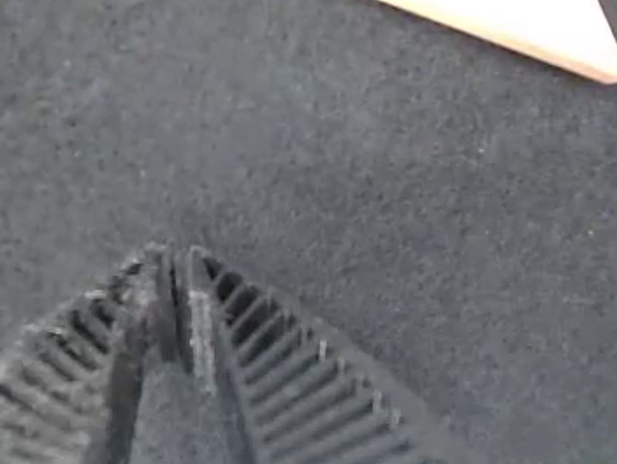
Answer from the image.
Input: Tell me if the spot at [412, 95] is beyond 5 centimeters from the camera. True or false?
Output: True.
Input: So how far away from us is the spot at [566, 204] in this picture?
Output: 13.7 centimeters.
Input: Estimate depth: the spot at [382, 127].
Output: 13.1 centimeters.
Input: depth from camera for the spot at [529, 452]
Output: 14.2 centimeters.
